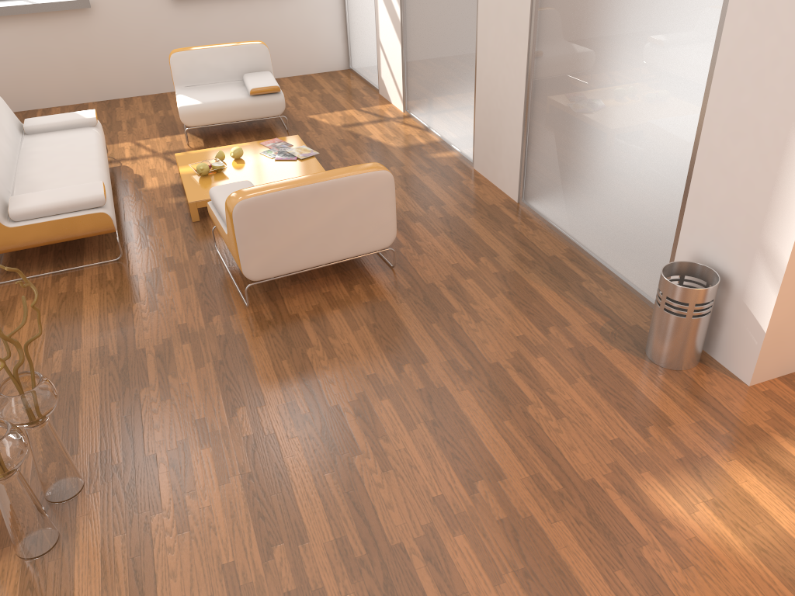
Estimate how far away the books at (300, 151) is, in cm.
535.1
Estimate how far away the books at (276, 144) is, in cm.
554.2
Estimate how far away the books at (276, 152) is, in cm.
540.2
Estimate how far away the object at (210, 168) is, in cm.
509.0
